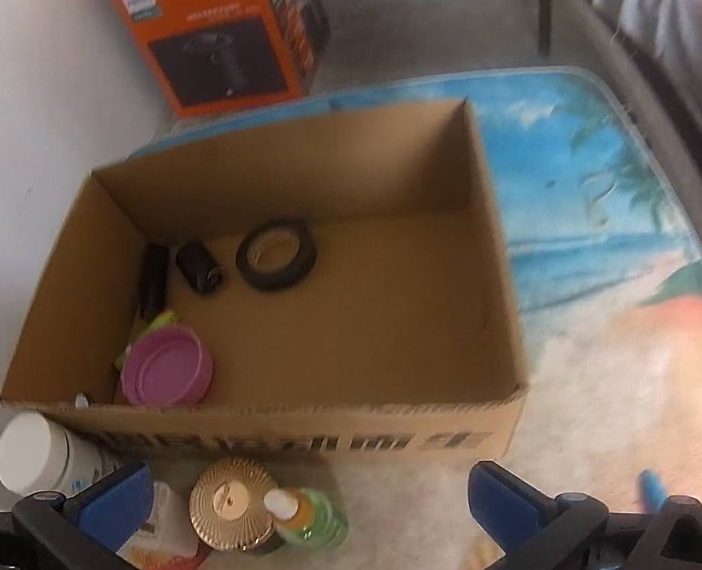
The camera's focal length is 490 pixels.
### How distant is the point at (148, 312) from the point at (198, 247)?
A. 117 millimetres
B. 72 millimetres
B

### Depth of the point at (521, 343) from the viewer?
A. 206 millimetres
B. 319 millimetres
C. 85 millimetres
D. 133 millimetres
A

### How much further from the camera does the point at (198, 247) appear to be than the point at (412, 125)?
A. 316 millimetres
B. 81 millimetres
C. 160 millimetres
B

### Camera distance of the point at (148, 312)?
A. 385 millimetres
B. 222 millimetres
A

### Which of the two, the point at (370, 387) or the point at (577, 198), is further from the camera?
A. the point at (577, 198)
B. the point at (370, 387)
A

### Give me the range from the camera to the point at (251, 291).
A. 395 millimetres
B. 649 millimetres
A

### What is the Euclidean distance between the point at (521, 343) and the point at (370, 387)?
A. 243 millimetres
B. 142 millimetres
B

